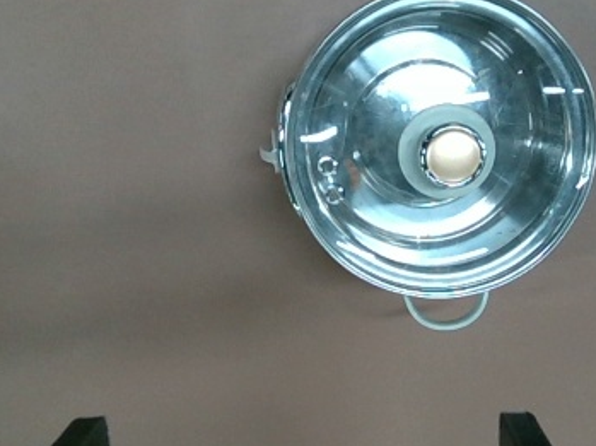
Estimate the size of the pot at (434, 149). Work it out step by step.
Real span ≈ 24.2 cm
Edges: (341, 264), (541, 17)
Apparent span = sqrt((541 - 341)^2 + (264 - 17)^2) = 318 px
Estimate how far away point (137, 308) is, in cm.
65.5
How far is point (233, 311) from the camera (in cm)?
65.7
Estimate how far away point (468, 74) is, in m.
0.580
